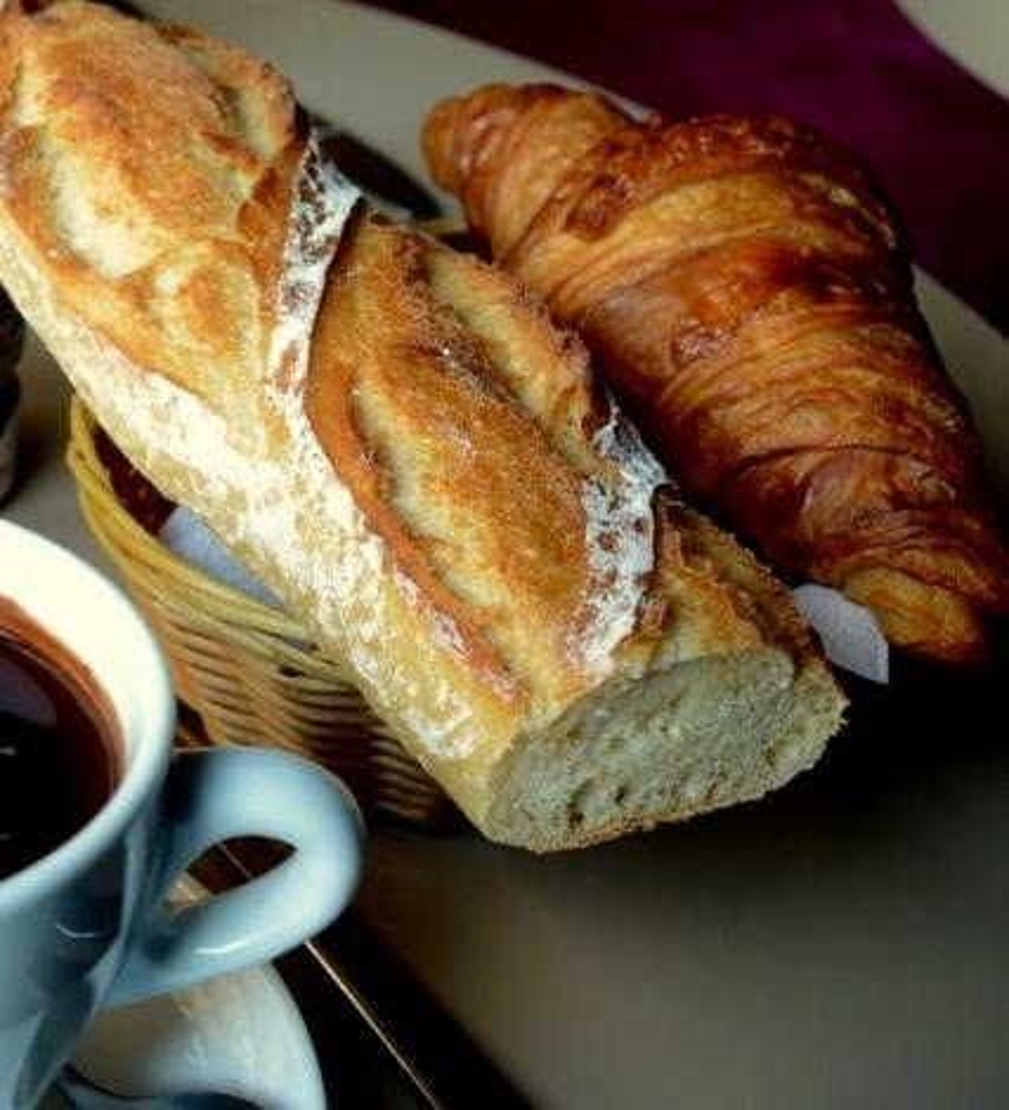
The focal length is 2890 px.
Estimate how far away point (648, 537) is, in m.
0.56
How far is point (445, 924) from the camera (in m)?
0.60
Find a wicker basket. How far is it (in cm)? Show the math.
Pixel: (244, 650)
Endpoints: (69, 447), (414, 820)
Span in the image = sqrt((414 - 69)^2 + (820 - 447)^2) = 508 px
Real span ≈ 10.5 cm
Depth = focal length * real span / span in the image = 2890 * 10.5 / 508 = 59.7 cm
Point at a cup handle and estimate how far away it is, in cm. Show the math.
Pixel: (258, 900)
Endpoints: (116, 1004), (320, 768)
Span in the image = sqrt((320 - 116)^2 + (1004 - 768)^2) = 312 px
Real span ≈ 5.0 cm
Depth = focal length * real span / span in the image = 2890 * 5.0 / 312 = 46.3 cm
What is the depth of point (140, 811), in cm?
44.6
